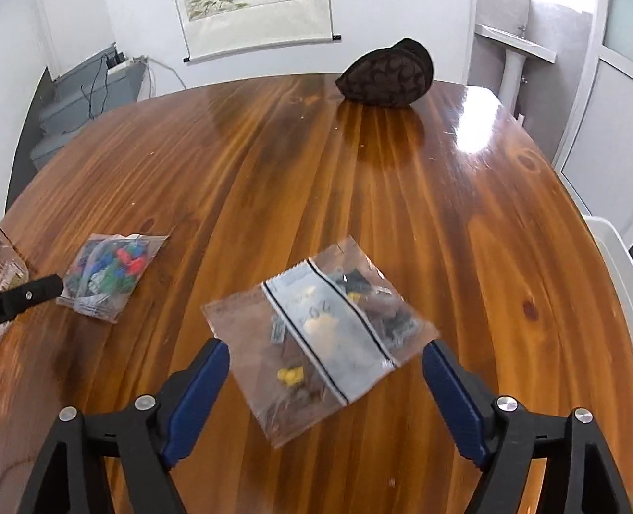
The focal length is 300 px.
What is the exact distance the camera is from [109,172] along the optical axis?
34.5cm

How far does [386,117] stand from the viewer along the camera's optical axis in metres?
0.354

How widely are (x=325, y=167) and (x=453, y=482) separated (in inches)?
11.04

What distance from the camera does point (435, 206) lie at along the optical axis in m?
0.241

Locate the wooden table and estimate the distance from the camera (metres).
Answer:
[374,194], 0.255 metres

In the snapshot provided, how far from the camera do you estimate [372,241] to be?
22.1cm

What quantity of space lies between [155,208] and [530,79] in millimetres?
2489

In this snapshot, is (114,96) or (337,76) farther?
(114,96)

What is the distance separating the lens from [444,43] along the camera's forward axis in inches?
39.87

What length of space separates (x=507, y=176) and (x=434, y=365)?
27.2 centimetres

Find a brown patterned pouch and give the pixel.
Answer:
(386, 74)

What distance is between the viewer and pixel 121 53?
3.486 ft

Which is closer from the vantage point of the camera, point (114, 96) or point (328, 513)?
point (328, 513)

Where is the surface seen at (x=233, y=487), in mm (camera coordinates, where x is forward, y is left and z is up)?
(121, 47, -126)

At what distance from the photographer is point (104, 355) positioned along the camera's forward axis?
0.174 meters

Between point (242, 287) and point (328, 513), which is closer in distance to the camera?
point (328, 513)

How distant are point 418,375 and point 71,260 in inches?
13.68

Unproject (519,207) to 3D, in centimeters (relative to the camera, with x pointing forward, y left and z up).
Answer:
(23.6, -19.7, 5.0)

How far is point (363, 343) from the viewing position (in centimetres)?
16.9
